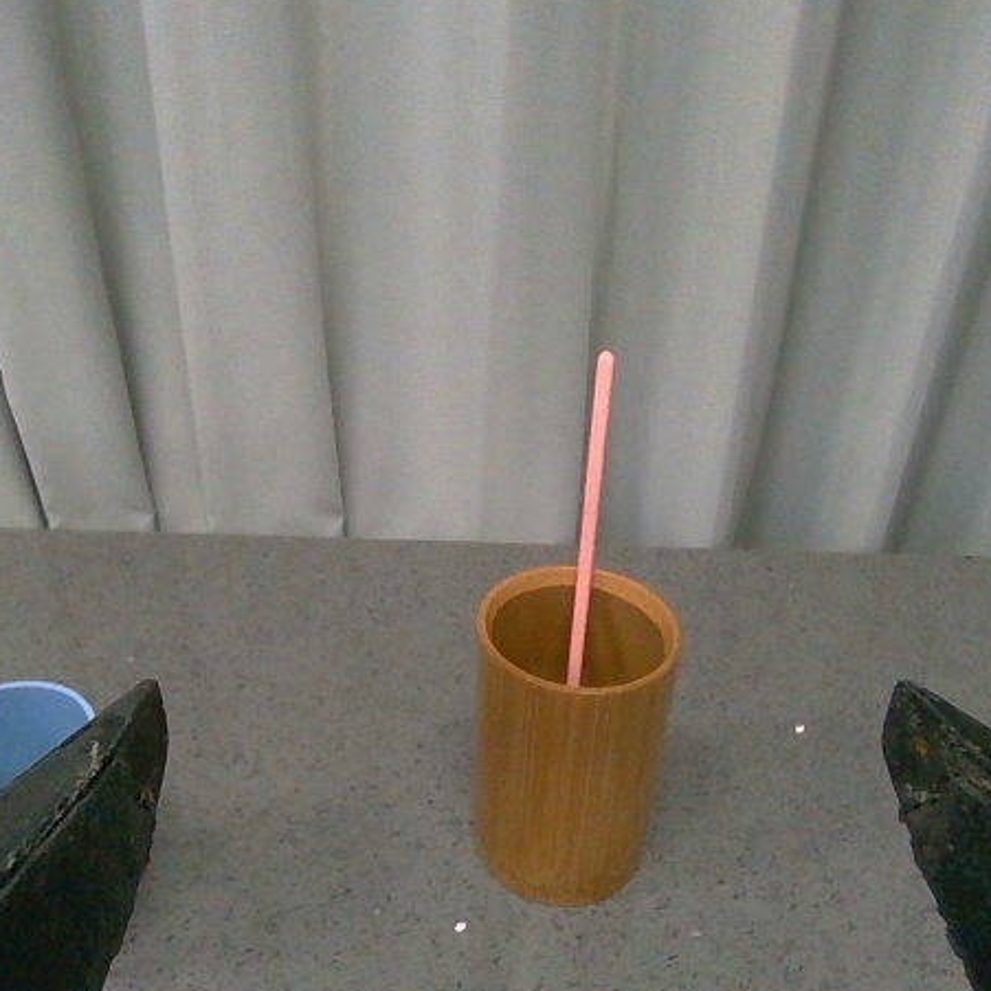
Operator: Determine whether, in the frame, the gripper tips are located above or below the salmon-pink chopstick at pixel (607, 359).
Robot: below
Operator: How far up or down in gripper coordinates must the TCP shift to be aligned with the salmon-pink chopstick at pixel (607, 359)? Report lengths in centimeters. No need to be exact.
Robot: down by 6
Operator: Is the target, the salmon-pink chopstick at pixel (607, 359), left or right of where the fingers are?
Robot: right
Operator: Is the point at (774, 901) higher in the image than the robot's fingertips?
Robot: no
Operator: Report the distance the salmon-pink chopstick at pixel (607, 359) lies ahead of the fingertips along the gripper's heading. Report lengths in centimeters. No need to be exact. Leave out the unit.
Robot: 28
